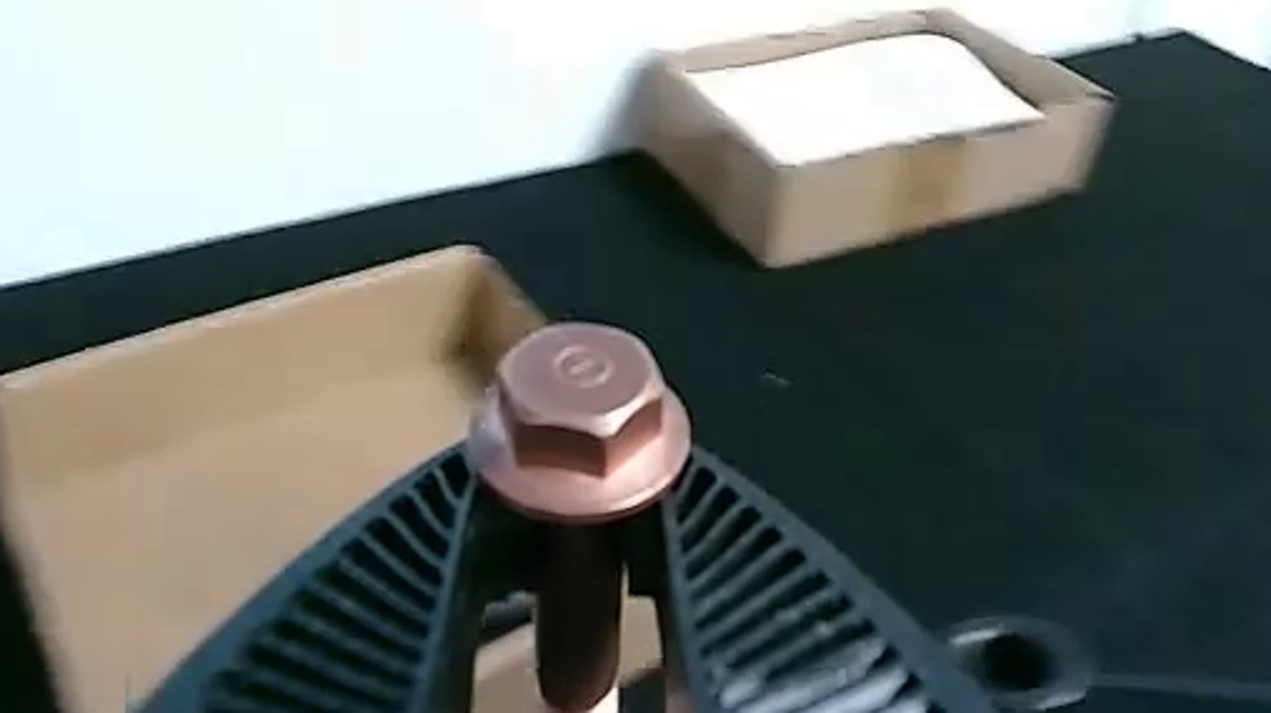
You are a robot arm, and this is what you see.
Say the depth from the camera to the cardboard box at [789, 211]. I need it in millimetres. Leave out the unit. 450
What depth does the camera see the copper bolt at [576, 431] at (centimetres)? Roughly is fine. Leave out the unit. 10
